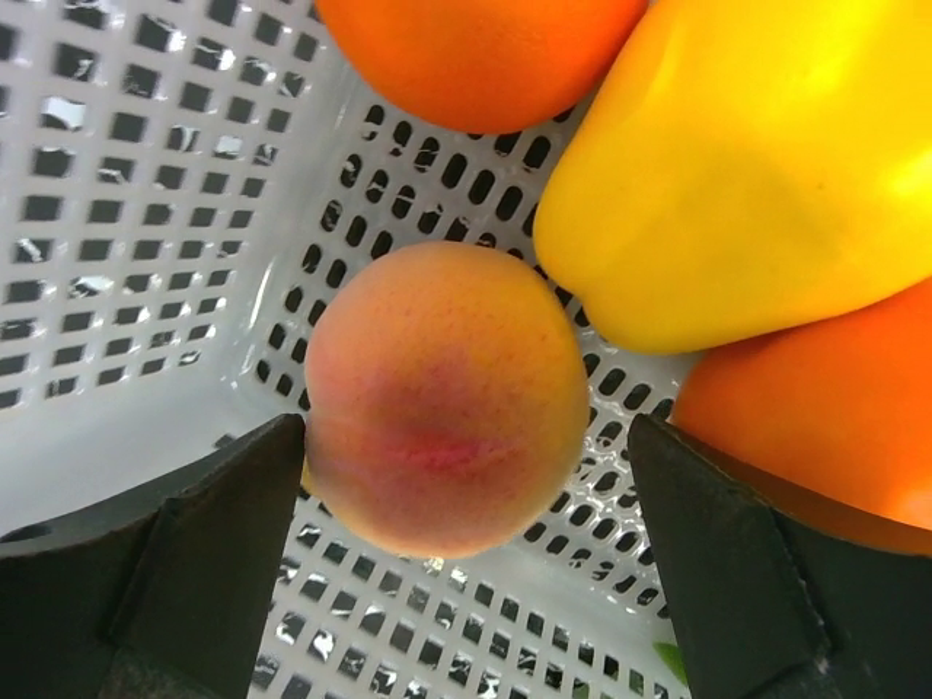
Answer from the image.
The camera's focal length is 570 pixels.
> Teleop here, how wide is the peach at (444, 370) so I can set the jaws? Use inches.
2.7 inches.
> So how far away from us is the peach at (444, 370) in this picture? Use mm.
130 millimetres.
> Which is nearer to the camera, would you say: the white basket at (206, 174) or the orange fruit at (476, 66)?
The orange fruit.
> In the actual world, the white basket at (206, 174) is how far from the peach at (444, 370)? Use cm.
8.8 centimetres.
